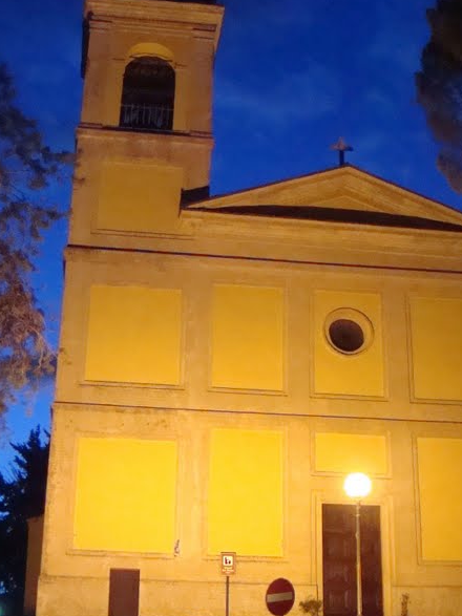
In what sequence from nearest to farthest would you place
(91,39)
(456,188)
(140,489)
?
(456,188) < (140,489) < (91,39)

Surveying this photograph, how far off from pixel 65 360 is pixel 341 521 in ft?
20.8

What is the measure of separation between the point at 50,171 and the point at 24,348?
3848 mm

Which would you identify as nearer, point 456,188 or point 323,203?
point 456,188

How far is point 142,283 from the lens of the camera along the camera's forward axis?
21.0m

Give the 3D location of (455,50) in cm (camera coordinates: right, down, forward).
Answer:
(291, -334, 1306)

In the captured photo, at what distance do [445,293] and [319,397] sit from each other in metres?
3.77

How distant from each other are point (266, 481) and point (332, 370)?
2.75 m

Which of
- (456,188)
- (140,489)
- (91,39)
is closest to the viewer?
(456,188)

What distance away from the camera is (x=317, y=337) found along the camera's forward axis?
69.0ft

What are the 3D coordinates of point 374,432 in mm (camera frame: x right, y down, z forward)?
(2917, 2543, 20381)

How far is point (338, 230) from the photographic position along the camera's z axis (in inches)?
856

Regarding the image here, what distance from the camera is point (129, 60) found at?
23855 mm

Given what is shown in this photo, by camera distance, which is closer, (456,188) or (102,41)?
(456,188)

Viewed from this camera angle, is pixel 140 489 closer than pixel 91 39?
Yes

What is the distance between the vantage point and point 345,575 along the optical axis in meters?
19.4

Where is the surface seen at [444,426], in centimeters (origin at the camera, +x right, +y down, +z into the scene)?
(440, 244, 2059)

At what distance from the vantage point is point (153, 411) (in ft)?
65.3

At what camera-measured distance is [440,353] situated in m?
21.3

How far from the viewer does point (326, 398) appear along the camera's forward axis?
20.5 m

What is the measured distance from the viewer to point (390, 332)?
21.3m

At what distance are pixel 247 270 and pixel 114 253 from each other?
2.80m

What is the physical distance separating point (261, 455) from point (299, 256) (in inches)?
176
